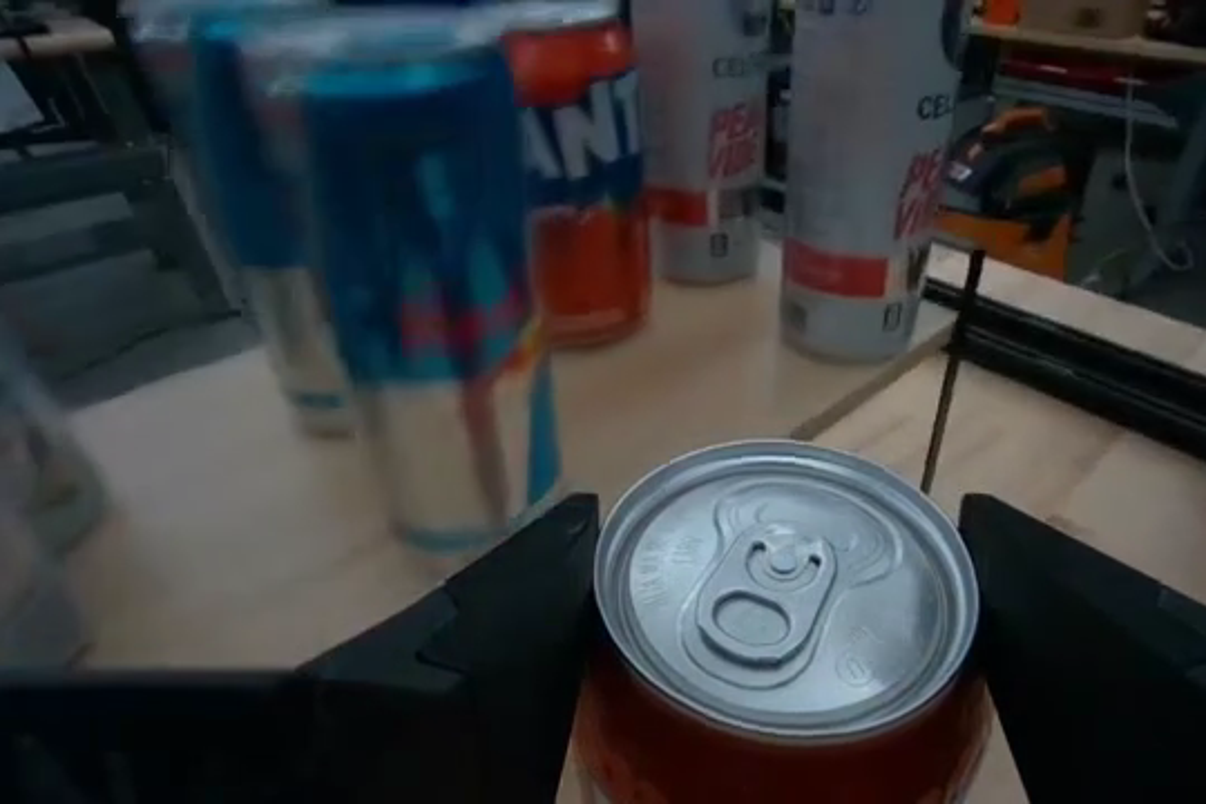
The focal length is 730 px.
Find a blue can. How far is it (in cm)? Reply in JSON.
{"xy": [416, 179], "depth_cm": 14.1}
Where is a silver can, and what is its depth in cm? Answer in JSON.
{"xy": [876, 48], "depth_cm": 21.7}
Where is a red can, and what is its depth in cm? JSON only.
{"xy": [568, 43], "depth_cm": 23.3}
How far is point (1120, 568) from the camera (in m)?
0.08
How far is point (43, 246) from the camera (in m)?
2.16
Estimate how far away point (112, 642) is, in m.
0.18
